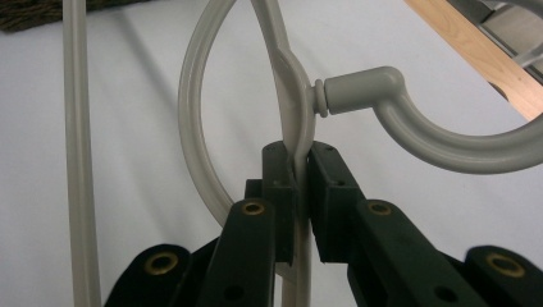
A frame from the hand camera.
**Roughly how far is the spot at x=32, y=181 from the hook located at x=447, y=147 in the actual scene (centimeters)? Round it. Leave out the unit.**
26

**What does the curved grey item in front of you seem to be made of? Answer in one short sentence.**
It seems to be made of smooth plastic.

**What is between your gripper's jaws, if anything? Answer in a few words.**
part of a grey tubular frame

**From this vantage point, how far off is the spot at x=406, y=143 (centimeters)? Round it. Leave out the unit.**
9

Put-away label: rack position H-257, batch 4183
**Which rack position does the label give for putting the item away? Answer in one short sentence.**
The label gives rack position H-257.

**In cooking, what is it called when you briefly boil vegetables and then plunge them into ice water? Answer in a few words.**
blanching

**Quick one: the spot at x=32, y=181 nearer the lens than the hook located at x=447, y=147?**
nope

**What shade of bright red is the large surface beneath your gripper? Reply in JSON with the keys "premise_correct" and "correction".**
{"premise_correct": false, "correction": "The large surface is white or pale, not bright red."}

